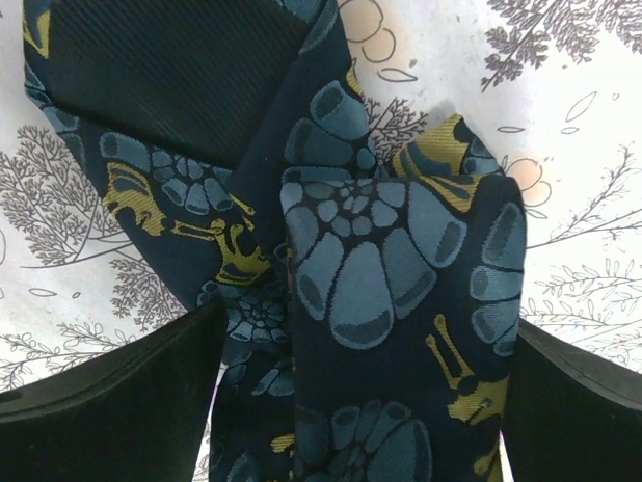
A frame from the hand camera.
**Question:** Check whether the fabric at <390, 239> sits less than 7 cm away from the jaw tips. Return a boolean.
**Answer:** True

